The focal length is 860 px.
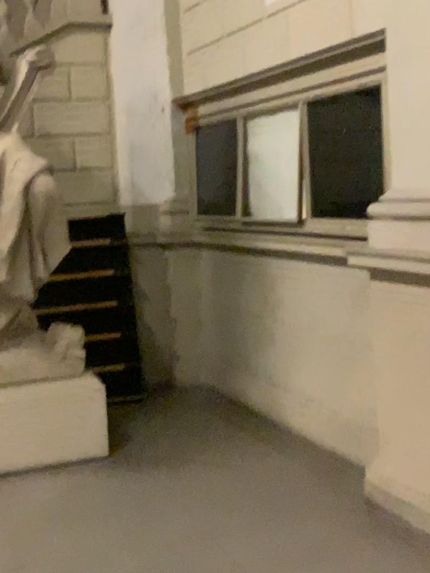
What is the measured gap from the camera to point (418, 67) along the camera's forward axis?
160 inches

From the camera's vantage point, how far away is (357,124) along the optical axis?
4.84 meters

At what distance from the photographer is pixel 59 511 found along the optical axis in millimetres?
4399

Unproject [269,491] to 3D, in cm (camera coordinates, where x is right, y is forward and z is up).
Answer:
(28, 461, -106)

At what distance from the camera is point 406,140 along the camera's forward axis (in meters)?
4.20

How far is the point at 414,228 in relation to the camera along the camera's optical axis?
4.04m

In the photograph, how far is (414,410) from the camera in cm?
423

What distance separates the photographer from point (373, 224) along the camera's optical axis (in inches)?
167

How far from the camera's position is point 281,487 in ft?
15.3

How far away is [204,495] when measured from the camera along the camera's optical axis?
15.0 feet
